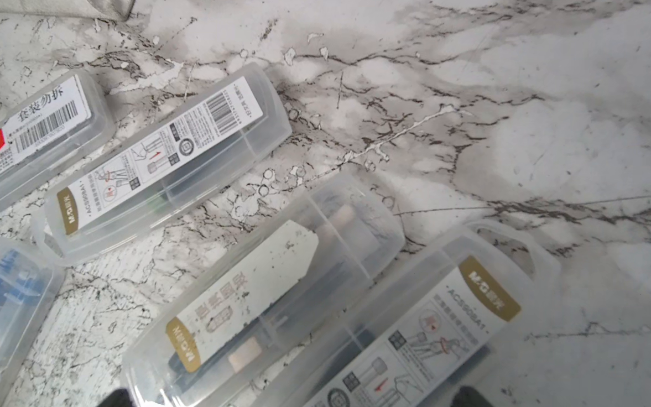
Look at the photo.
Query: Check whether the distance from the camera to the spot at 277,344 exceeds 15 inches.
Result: No.
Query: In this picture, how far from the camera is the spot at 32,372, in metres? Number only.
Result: 0.174
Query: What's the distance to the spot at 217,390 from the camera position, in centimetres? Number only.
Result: 14.7
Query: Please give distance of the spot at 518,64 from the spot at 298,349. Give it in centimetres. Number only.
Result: 15.9
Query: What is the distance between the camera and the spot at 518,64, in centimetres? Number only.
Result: 18.3
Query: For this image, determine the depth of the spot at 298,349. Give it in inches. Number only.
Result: 6.5
